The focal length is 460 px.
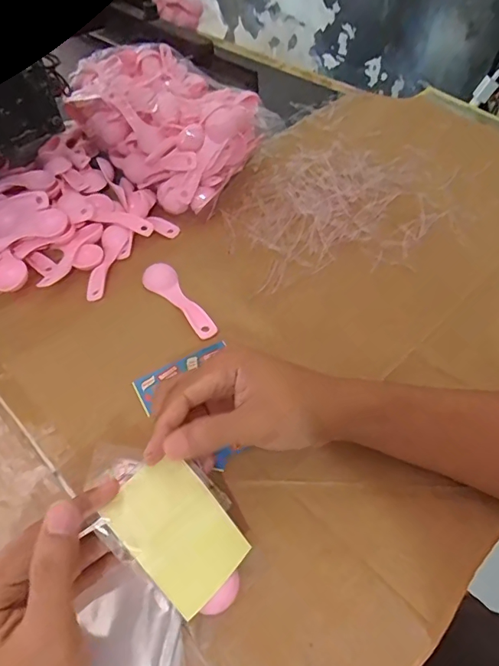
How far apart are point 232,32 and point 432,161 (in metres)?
1.208

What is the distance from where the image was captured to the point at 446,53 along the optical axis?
1.068 meters

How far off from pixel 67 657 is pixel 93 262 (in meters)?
0.379

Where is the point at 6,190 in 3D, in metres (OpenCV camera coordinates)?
(-0.290, -0.169, 0.549)

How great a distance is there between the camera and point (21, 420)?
0.389 meters

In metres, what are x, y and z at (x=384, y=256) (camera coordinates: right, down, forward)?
(0.149, -0.085, 0.508)

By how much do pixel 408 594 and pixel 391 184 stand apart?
1.508 feet

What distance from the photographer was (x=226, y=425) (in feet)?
0.956

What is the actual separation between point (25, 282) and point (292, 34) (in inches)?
49.30

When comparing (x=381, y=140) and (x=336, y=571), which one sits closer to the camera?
(x=336, y=571)

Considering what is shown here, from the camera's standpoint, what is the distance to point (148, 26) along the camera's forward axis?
69.3 cm

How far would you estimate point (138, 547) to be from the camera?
282 millimetres

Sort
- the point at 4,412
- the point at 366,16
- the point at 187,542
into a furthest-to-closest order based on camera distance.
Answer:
the point at 366,16 > the point at 4,412 > the point at 187,542

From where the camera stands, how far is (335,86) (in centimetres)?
77.9

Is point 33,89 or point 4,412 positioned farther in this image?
point 33,89

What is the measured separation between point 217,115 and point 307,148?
0.167 m

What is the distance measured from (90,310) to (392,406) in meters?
0.306

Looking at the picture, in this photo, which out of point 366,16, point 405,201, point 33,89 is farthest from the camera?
point 366,16

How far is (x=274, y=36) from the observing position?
1.398 m

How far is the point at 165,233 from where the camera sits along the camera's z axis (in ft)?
1.781

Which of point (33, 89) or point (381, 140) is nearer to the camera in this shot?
point (33, 89)

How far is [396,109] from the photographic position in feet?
2.322

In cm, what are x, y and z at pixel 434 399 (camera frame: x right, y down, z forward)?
(13.7, 5.0, 34.2)
